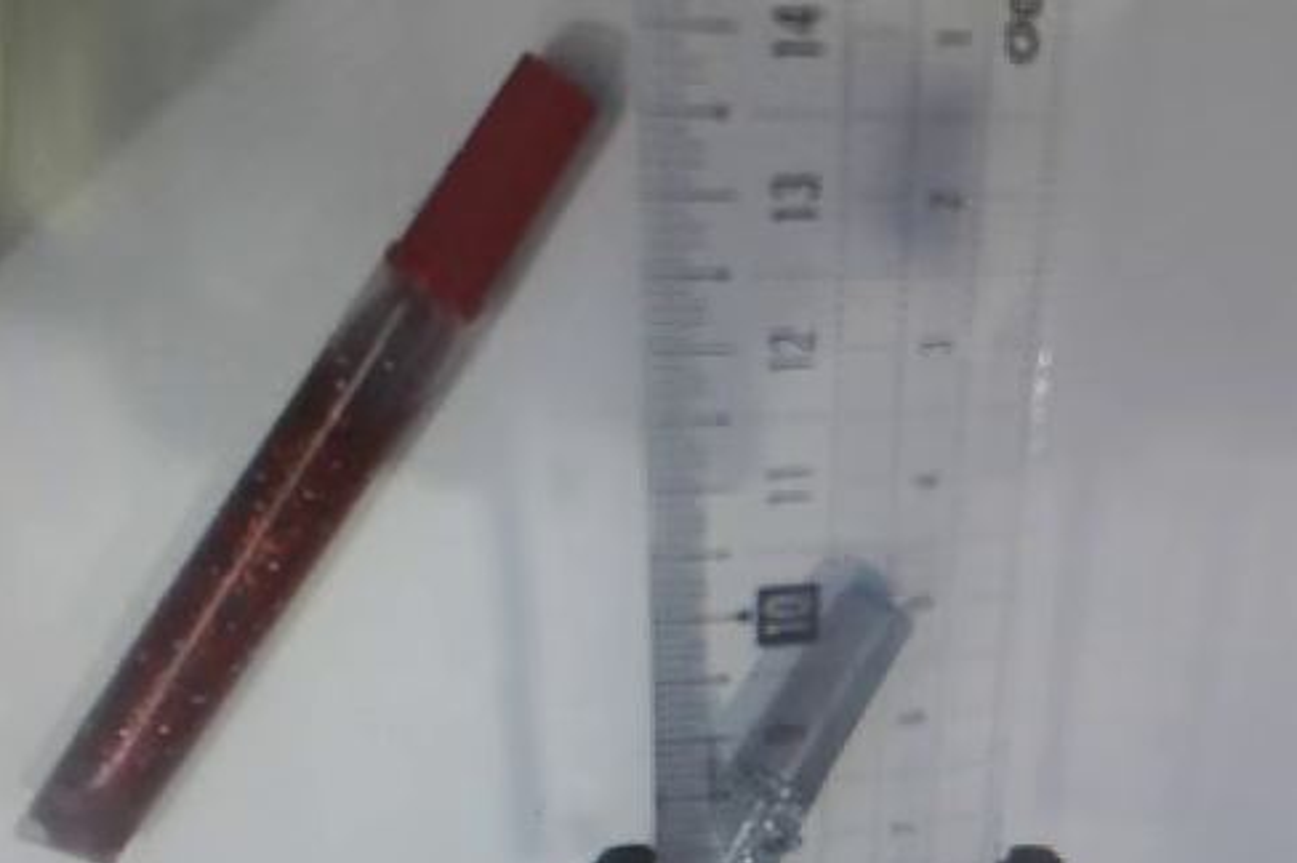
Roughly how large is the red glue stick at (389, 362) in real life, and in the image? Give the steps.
True span ≈ 12.8 cm
Endpoints: (65, 849), (579, 77)
Span in pixels = sqrt((579 - 65)^2 + (849 - 77)^2) = 927 px
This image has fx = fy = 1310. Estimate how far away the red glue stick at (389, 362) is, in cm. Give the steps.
Depth = focal length * true span / span in pixels = 1310 * 12.8 / 927 = 18.1 cm
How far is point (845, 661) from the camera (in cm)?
11.8
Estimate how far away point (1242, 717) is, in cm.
21.1
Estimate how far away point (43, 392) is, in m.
0.177
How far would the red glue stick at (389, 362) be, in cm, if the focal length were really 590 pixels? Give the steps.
Depth = focal length * true span / span in pixels = 590 * 12.8 / 927 = 8.1 cm
